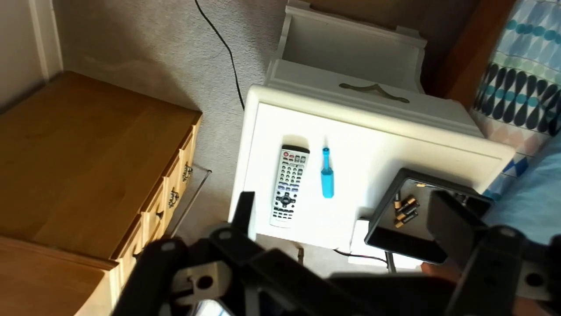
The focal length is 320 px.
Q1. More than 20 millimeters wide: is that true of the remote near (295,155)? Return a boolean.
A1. true

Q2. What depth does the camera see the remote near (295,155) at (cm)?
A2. 55.9

